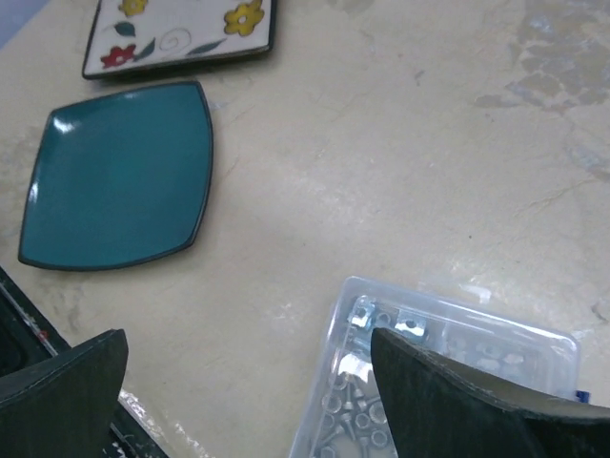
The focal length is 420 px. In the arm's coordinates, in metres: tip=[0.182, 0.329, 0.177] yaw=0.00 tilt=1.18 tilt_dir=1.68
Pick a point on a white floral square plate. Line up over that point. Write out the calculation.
White floral square plate: at (152, 33)
Going straight down, the gripper lands at: (310, 379)
Offset right in the picture ≈ -0.145 m
Offset up in the picture ≈ 0.362 m
Picture right, in the arm's axes = (cos(yaw), sin(yaw)) = (cos(0.00), sin(0.00)) = (1.000, 0.000)
Picture up, in the arm's axes = (-sin(yaw), cos(yaw)) = (0.000, 1.000)
Move = offset right × picture right + offset up × picture up = -0.145 × (1.000, 0.000) + 0.362 × (0.000, 1.000) = (-0.145, 0.362) m
Goal = tip + move = (0.182, 0.329) + (-0.145, 0.362) = (0.037, 0.691) m
Length of the move = √((-0.145)² + 0.362²) = 0.390 m
Lined up already (within 0.02 m)? 0.390 ≥ 0.02, so no
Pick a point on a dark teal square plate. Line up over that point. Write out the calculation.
Dark teal square plate: at (120, 178)
Going straight down, the gripper lands at: (310, 379)
Offset right in the picture ≈ -0.159 m
Offset up in the picture ≈ 0.178 m
Picture right, in the arm's axes = (cos(yaw), sin(yaw)) = (cos(0.00), sin(0.00)) = (1.000, 0.000)
Picture up, in the arm's axes = (-sin(yaw), cos(yaw)) = (0.000, 1.000)
Move = offset right × picture right + offset up × picture up = -0.159 × (1.000, 0.000) + 0.178 × (0.000, 1.000) = (-0.159, 0.178) m
Goal = tip + move = (0.182, 0.329) + (-0.159, 0.178) = (0.023, 0.507) m
Length of the move = √((-0.159)² + 0.178²) = 0.239 m
Lined up already (within 0.02 m)? 0.239 ≥ 0.02, so no
